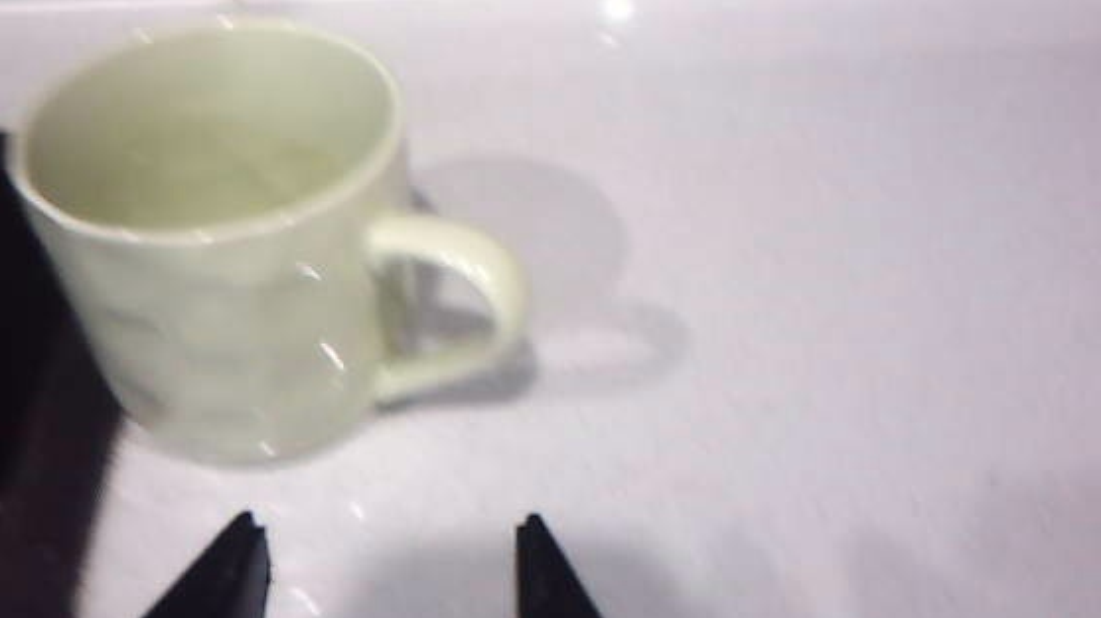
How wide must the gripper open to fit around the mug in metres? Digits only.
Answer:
0.083
